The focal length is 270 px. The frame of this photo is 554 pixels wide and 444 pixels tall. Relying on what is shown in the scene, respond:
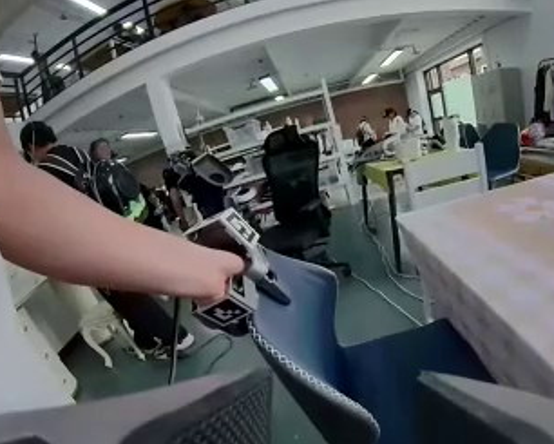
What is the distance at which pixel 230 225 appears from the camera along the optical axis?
40.3 centimetres

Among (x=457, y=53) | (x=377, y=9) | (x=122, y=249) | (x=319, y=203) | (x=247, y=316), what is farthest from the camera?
(x=457, y=53)

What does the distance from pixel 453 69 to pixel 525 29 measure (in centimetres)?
205.7

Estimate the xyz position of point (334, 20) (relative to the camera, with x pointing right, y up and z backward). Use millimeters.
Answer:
(573, 2485, -2955)

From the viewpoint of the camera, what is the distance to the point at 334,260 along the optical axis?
2.308 metres

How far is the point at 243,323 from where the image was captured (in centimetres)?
39.3

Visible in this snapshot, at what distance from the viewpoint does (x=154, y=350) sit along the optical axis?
73.14 inches

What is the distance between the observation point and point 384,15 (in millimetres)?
2878

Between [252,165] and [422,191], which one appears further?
[252,165]

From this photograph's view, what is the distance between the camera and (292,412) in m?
1.057

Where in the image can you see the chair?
(335, 363)

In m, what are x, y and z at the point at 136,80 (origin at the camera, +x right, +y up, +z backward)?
(-1.897, 1.830, -3.416)

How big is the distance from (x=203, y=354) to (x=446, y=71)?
6.387m

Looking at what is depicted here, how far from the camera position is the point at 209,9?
361.2cm

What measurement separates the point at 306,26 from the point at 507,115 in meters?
3.362

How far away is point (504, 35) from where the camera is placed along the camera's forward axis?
121.43 inches

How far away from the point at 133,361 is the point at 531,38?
6.044 meters

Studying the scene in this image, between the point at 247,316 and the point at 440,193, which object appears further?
the point at 440,193
